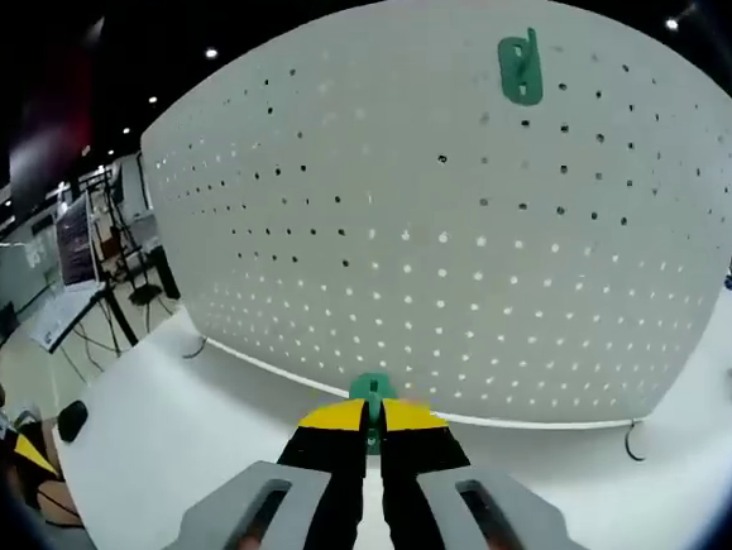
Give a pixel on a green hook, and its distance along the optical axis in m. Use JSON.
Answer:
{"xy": [369, 388], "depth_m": 0.129}

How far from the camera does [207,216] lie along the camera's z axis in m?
0.260

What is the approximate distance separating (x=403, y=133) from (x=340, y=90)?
0.054 meters

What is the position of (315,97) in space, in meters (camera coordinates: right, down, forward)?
(-0.037, -0.125, 0.156)

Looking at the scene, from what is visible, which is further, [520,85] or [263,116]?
[263,116]

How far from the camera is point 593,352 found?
0.511ft

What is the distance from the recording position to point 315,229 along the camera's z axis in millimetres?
209

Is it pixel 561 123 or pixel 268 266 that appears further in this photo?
pixel 268 266

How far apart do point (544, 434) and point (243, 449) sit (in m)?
0.337

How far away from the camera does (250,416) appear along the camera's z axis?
278mm

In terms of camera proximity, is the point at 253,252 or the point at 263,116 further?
the point at 253,252

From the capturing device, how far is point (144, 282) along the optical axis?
2648mm

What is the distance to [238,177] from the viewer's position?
216 mm

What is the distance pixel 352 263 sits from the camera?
0.691 ft

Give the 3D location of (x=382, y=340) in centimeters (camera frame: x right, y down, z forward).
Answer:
(1.5, 6.0, 23.7)

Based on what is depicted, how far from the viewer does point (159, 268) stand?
6.795ft

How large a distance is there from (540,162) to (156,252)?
2875 millimetres

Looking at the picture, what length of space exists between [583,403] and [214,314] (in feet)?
1.601

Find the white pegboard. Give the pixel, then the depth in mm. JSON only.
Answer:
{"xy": [470, 240], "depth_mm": 164}
